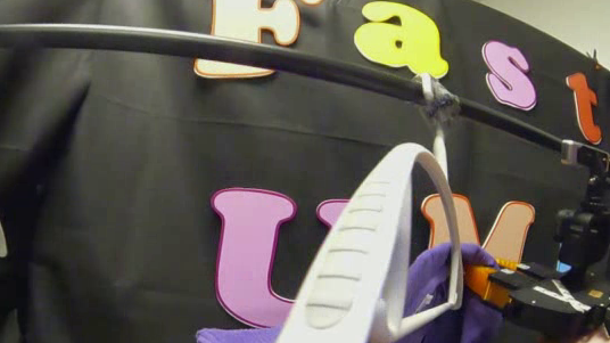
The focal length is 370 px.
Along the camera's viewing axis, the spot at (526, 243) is 72.0 centimeters out.
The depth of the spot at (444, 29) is 81.0 centimeters.
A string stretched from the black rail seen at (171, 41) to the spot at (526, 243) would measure 84.1 centimeters.
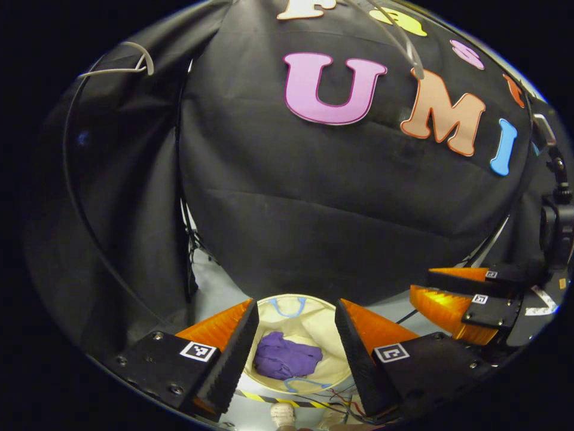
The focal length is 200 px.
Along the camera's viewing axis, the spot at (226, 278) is 109.7 centimeters out.
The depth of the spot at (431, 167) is 47.1 centimeters.
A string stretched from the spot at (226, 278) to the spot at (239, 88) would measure 111.9 centimeters.
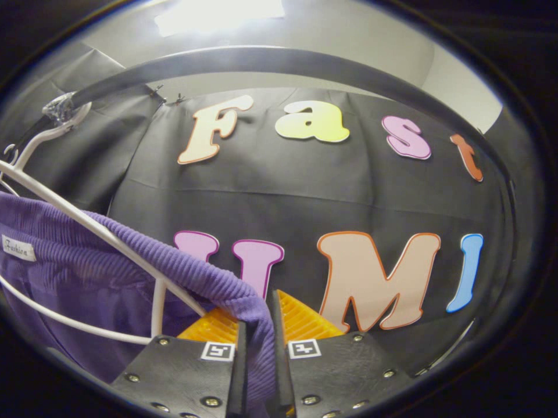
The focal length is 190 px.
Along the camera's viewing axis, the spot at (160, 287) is 9.6 centimeters out.
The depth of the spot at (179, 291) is 10.1 centimeters.
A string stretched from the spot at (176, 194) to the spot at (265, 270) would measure 37.5 centimeters.
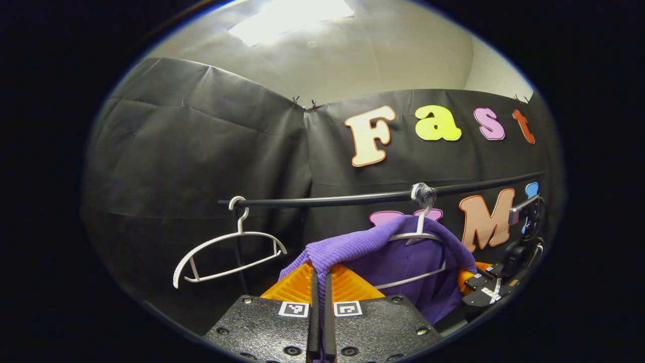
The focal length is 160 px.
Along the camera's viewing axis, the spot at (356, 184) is 67.8 centimeters out.
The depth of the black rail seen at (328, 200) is 25.3 centimeters.
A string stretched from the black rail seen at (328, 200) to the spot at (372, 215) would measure 44.1 centimeters.
